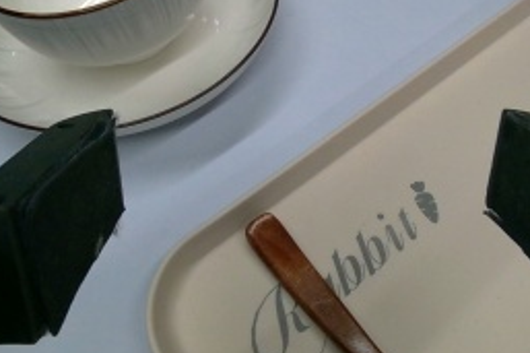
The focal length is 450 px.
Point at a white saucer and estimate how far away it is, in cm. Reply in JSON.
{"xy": [31, 91], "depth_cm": 24.0}
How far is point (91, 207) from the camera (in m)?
0.085
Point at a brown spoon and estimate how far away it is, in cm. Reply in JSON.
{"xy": [273, 242], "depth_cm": 18.7}
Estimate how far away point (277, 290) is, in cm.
18.1
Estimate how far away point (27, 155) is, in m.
0.078
